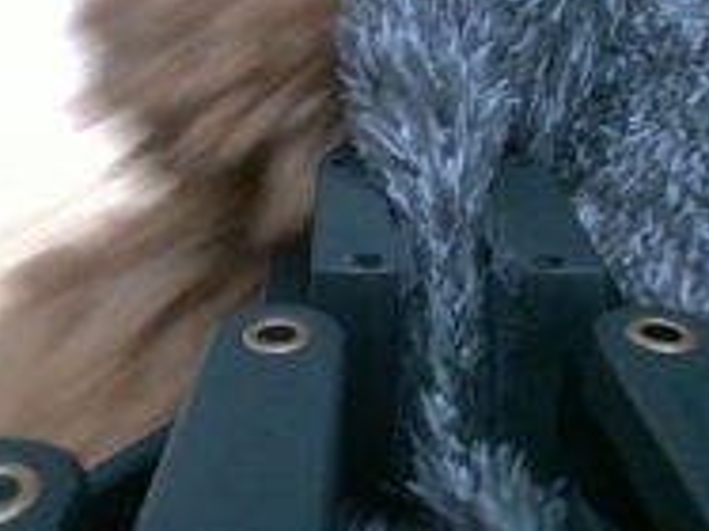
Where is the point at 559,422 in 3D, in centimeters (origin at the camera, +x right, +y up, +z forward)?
(2.1, -1.6, 8.7)

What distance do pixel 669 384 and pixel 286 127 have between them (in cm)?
6.9

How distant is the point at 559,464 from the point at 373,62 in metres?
0.054

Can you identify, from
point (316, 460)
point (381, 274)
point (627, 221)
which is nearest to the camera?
point (316, 460)

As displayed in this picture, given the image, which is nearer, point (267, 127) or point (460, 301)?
point (460, 301)

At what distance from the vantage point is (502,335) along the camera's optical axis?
89 millimetres

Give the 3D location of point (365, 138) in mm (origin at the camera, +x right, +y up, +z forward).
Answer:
(1, 16, 103)

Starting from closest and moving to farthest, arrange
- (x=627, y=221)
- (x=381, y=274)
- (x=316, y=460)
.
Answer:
(x=316, y=460) < (x=381, y=274) < (x=627, y=221)

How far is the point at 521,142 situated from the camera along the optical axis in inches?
4.66

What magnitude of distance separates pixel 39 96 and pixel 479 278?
0.228m

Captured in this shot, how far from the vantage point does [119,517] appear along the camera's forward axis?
7.2cm

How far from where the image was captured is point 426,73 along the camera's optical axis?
0.339 feet

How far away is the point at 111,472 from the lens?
7.3cm

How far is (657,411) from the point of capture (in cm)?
6.7

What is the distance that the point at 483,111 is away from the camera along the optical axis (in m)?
0.105

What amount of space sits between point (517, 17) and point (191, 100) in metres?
0.049

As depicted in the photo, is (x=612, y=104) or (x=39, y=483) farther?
(x=612, y=104)

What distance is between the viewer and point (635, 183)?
4.94 inches

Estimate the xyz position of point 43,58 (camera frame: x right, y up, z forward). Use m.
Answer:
(-0.109, 0.073, 0.288)

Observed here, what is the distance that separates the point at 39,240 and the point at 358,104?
17.2 cm

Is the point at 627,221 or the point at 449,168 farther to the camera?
the point at 627,221

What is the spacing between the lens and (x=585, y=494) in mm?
82

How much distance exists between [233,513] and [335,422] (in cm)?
1.2
